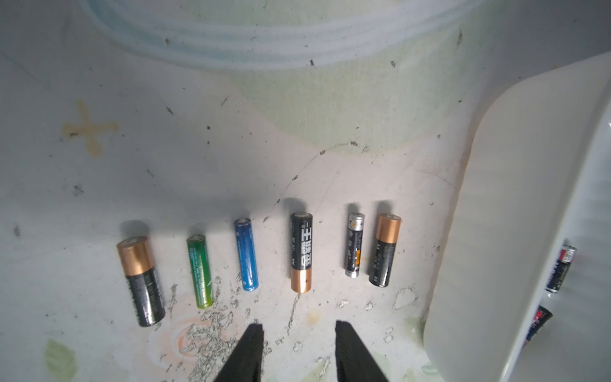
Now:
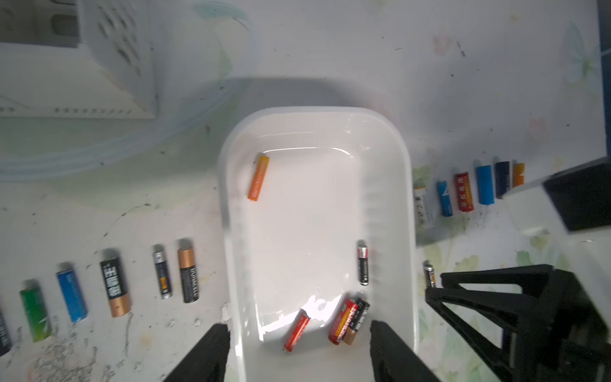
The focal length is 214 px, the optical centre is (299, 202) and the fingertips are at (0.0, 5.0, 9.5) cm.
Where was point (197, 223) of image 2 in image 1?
[405, 183]
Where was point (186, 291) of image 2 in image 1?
[381, 273]
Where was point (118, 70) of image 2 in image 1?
out of view
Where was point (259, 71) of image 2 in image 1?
out of view
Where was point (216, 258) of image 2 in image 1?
[411, 234]
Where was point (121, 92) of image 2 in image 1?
out of view
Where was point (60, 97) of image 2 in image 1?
out of view
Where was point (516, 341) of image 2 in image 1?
out of view
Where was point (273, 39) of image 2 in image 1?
out of view
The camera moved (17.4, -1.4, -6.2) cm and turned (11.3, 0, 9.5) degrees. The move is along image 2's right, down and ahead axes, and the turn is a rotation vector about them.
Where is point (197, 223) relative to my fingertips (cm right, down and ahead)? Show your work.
Match in image 1: (405, 183)
Lens distortion: small
Without the rotation = (405, 183) rotated by (-11.3, 0, -9.5) degrees = (403, 208)
Shift in x = 403 - 197 = 206 px
Pixels from centre = 403 - 299 = 104 px
Depth = (focal length * move right - pixels from centre * move ahead) / shift = (214 * 17.4 - 104 * (-6.2)) / 206 = (3723.6 - (-644.8)) / 206 = 4368.4 / 206 = 21.2 cm
Right of the camera ~ -10.1 cm
Down from the camera ~ 1.9 cm
Offset = (right, down, depth) - fingertips = (-10.1, 1.9, 21.2) - (0.0, 5.0, 9.5) = (-10.1, -3.1, 11.7) cm
Would closing now pinch that exact spot? no
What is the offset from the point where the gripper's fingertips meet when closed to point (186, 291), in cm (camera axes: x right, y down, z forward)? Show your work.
Match in image 1: (381, 273)
Lens distortion: small
Without the rotation = (381, 273) rotated by (-11.3, 0, -9.5) degrees = (403, 307)
Shift in x = 403 - 186 = 217 px
Pixels from centre = 403 - 299 = 104 px
Depth = (focal length * move right - pixels from centre * move ahead) / shift = (214 * 17.4 - 104 * (-6.2)) / 217 = (3723.6 - (-644.8)) / 217 = 4368.4 / 217 = 20.1 cm
Right of the camera ~ -10.6 cm
Down from the camera ~ 7.8 cm
Offset = (right, down, depth) - fingertips = (-10.6, 7.8, 20.1) - (0.0, 5.0, 9.5) = (-10.6, 2.8, 10.6) cm
Would closing now pinch that exact spot? no
